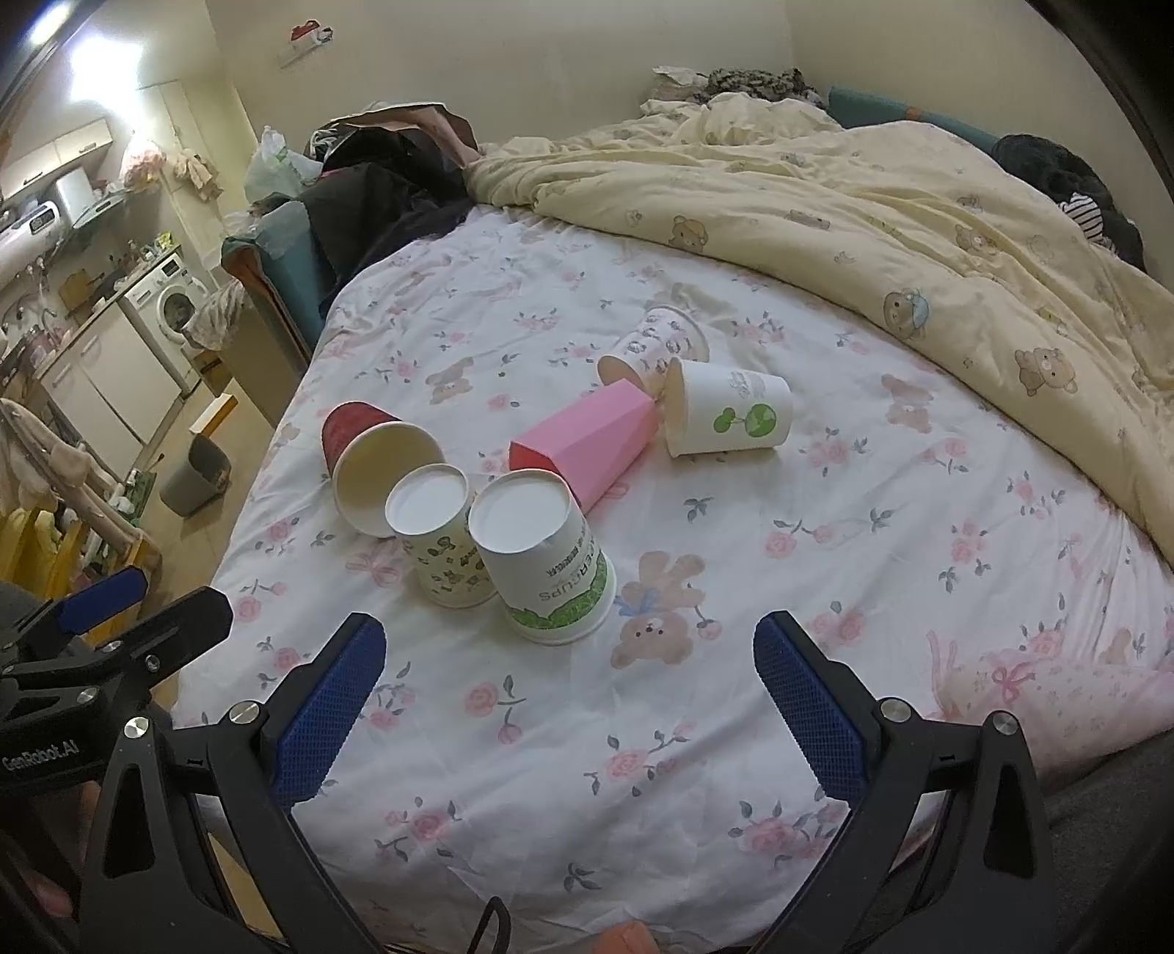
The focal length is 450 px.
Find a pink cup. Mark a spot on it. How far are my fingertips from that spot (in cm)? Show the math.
Where the fingertips would meet: pixel (572, 613), depth ≈ 12.9 cm
Pink cup: pixel (587, 448), depth ≈ 27.5 cm
Ahead = object depth - fingertip depth = 27.5 - 12.9 = 14.6 cm
Right of the fingertips ≈ 1.0 cm
Down from the fingertips ≈ -6.1 cm
Straight-line distance = sqrt(ahead^2 + right^2 + down^2) = sqrt(14.6^2 + 1.0^2 + (-6.1)^2) = 15.9 cm
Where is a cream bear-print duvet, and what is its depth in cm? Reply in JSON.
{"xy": [880, 220], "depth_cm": 39.7}
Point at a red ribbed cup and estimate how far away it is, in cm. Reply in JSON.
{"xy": [351, 429], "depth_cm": 30.0}
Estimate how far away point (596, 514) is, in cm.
30.3
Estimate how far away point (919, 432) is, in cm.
27.0
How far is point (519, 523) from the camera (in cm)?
21.0
